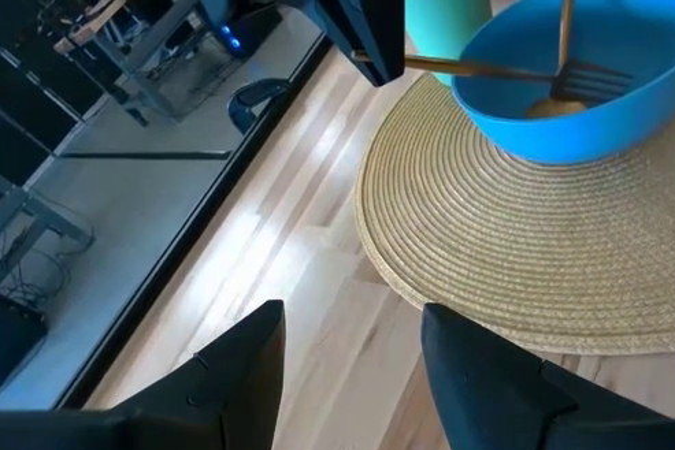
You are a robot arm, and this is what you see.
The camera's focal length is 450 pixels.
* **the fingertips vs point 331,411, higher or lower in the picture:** higher
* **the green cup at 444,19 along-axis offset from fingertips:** 31.2 cm
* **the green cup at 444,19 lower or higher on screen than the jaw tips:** higher
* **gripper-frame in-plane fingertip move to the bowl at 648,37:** 20.6 cm to the right, 8.8 cm up
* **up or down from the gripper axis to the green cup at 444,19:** up
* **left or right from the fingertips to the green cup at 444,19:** right
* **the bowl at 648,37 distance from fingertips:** 31.8 cm
